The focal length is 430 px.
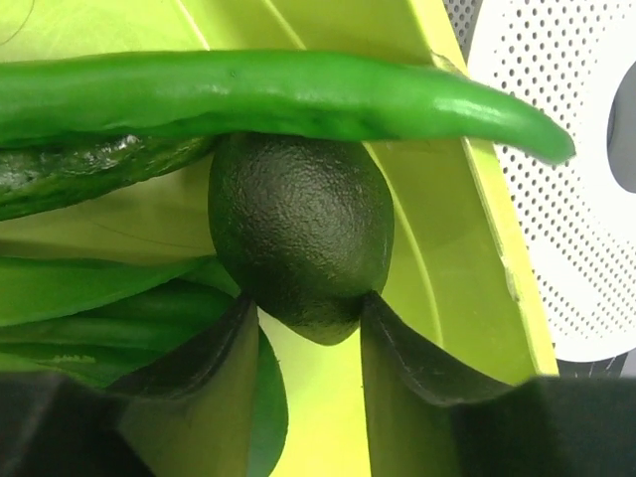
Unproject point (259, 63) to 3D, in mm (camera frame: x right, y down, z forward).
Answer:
(-13, -39, 97)

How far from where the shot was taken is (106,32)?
0.14m

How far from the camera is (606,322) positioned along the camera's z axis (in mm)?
185

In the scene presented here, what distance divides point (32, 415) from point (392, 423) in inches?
2.36

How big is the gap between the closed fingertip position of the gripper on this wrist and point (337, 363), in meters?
0.07

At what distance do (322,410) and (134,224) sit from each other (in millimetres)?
124

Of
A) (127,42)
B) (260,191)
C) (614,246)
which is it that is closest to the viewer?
(260,191)

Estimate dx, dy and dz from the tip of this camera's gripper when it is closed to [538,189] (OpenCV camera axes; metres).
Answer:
(0.079, -0.038, 0.000)

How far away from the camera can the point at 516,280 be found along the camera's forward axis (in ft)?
0.46

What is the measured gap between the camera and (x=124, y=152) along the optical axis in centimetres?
10.9

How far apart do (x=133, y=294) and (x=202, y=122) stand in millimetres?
59

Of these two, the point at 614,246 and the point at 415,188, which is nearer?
the point at 415,188

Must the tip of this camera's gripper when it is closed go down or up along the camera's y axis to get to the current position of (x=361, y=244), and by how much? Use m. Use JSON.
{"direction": "up", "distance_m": 0.019}

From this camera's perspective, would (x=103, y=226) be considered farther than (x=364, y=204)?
Yes

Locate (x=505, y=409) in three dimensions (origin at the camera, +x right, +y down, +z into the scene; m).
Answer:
(0.017, 0.016, 0.039)

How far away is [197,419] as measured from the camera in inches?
2.45

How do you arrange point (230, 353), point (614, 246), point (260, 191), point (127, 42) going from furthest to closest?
point (614, 246) → point (127, 42) → point (260, 191) → point (230, 353)

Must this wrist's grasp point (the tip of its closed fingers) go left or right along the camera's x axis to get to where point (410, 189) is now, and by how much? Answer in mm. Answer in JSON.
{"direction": "right", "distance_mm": 35}

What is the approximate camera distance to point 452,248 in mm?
153

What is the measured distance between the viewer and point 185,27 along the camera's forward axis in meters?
0.14

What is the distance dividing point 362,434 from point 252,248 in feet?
0.48

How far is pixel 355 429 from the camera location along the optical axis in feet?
0.72

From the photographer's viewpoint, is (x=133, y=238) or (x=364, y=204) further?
(x=133, y=238)

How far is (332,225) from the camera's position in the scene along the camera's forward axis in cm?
11.9

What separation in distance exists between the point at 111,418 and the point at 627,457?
4.5 centimetres

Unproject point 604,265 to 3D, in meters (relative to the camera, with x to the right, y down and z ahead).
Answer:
(0.117, 0.011, 0.175)

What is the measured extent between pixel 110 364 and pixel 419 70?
0.376ft
